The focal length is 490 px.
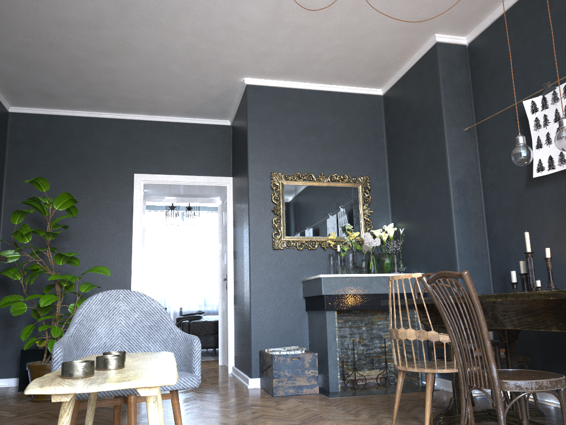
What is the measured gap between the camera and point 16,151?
17.8ft

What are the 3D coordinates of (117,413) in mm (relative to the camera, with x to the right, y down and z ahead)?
(-790, 919, 2340)

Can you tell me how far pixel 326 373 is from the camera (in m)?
4.13

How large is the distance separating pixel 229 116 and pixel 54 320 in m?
2.96

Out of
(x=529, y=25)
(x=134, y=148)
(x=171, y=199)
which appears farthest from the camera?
(x=171, y=199)

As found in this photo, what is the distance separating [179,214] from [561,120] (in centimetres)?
857

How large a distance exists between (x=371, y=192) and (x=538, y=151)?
75.8 inches

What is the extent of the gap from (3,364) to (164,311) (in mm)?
3545

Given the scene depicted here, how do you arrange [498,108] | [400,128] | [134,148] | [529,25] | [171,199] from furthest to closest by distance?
[171,199], [134,148], [400,128], [498,108], [529,25]

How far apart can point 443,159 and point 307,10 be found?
1.65 meters

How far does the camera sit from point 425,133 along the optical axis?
4.44 metres

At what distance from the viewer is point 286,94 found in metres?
5.07

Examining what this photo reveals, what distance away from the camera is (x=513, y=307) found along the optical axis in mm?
2289

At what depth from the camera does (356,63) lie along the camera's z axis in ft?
15.5

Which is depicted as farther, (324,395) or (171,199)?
(171,199)

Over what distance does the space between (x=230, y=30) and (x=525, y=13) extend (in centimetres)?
230

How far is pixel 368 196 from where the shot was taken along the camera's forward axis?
507cm

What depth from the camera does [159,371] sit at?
1178mm

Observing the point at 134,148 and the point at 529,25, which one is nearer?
the point at 529,25

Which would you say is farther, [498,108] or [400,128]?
[400,128]

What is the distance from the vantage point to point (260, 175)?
15.9 feet

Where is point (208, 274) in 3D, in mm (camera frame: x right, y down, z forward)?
(-1543, 1128, 10174)

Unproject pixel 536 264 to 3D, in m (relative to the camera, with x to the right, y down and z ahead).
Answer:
(1.81, 0.32, 3.51)
